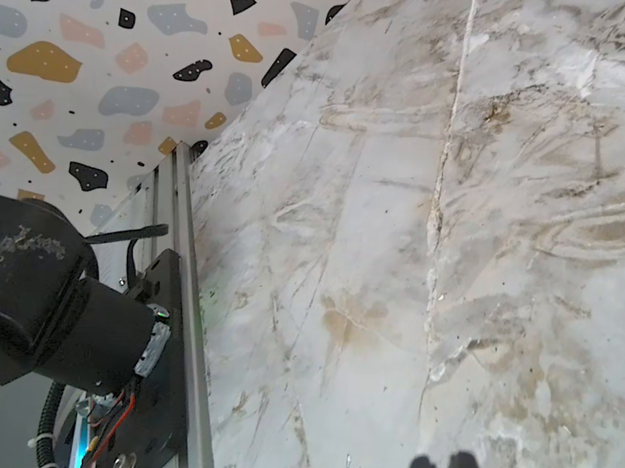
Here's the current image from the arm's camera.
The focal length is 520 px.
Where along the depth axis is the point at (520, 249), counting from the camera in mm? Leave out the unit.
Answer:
234
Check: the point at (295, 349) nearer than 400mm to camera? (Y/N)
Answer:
Y.
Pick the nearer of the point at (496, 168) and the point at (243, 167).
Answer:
point at (496, 168)
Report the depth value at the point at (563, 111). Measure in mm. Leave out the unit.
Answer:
255
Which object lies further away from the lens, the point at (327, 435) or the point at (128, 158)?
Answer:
point at (128, 158)
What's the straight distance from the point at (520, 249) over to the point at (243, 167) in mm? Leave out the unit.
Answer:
335
